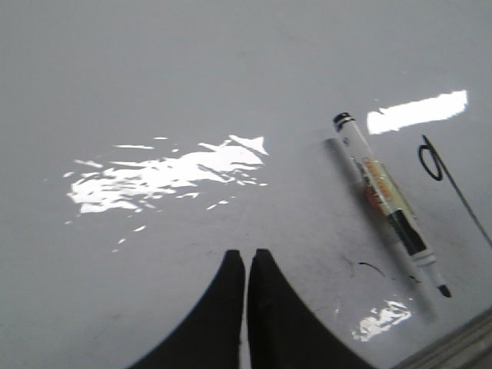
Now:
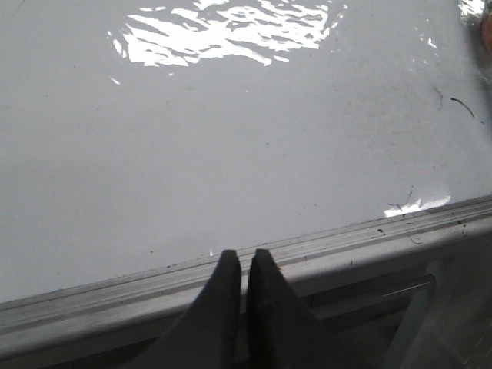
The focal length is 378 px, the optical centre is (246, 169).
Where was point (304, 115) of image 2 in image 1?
hidden
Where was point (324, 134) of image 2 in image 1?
hidden
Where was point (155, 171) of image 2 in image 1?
out of view
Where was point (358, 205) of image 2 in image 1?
out of view
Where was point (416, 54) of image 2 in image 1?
[316, 230]
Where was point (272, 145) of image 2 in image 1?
hidden
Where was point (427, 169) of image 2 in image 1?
[353, 339]
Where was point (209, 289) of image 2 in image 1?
on the gripper
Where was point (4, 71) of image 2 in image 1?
out of view
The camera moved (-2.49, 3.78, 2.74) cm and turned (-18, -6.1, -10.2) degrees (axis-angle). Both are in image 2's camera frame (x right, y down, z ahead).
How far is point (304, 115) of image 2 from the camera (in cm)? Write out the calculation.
Match in image 1: hidden, so can't triangulate
Depth ≈ 19.3 cm
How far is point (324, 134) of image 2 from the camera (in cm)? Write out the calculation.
Match in image 1: hidden, so can't triangulate
Depth ≈ 19.5 cm
